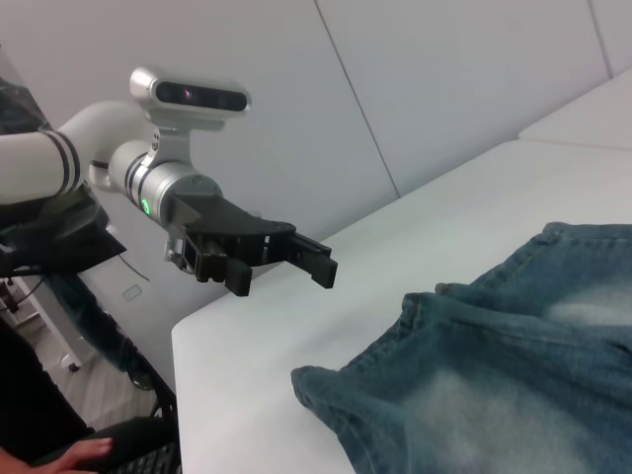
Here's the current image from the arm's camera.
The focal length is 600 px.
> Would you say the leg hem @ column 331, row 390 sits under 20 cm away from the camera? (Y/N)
N.
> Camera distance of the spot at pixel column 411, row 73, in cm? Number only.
87.9
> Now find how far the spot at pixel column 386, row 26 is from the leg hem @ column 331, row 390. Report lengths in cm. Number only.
56.7
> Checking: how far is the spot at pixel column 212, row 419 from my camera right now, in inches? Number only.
23.2
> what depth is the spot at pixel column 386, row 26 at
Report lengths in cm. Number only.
84.9
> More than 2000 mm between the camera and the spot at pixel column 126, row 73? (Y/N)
N.
